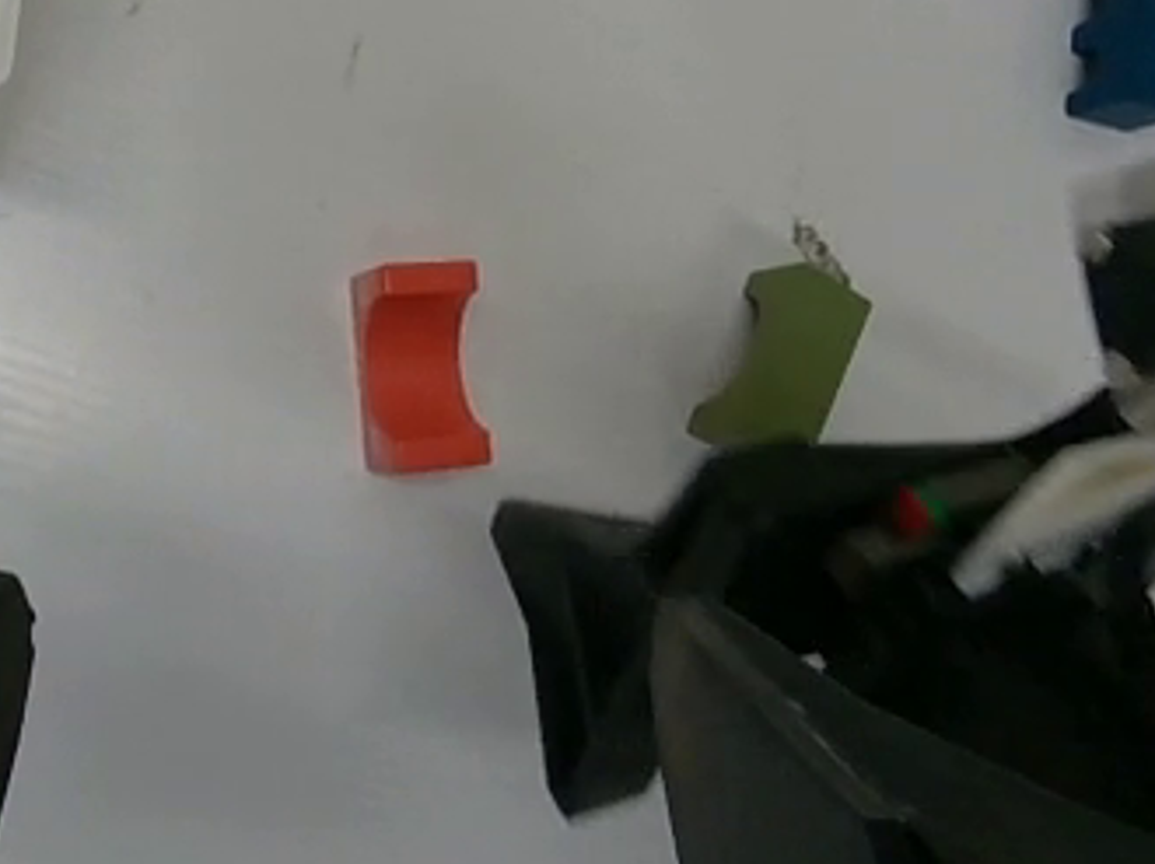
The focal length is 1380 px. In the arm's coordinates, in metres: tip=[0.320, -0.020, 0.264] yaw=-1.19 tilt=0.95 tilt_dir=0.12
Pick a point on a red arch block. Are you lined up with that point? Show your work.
Red arch block: at (425, 428)
Spot straight below the gripper: (67, 532)
Gap right in the picture ≈ 0.100 m
Gap up in the picture ≈ 0.031 m
Picture right, in the arm's axes = (cos(yaw), sin(yaw)) = (cos(-1.19), sin(-1.19)) = (0.372, -0.928)
Picture up, in the arm's axes = (-sin(yaw), cos(yaw)) = (0.928, 0.372)
Move = gap right × picture right + gap up × picture up = 0.100 × (0.372, -0.928) + 0.031 × (0.928, 0.372) = (0.066, -0.081) m
Target = tip + move = (0.320, -0.020) + (0.066, -0.081) = (0.386, -0.101) m
Distance to move = √(0.066² + (-0.081)²) = 0.104 m
Lined up (within 0.02 m)? 0.104 ≥ 0.02, so no
